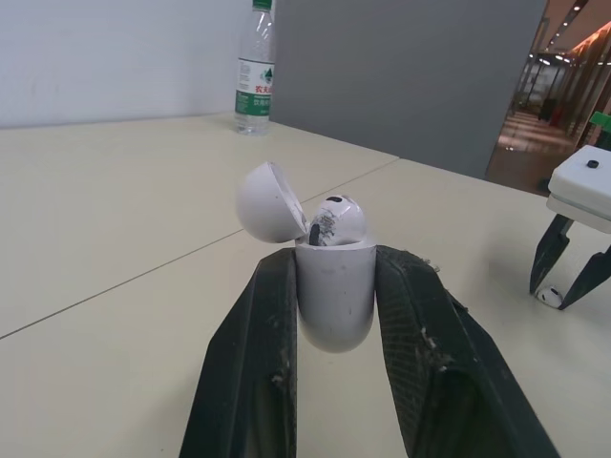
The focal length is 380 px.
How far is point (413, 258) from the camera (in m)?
0.083
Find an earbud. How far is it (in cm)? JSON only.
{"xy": [338, 223], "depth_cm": 8.8}
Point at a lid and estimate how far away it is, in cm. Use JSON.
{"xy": [270, 214], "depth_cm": 8.8}
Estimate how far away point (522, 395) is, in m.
0.058
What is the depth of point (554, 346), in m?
0.250
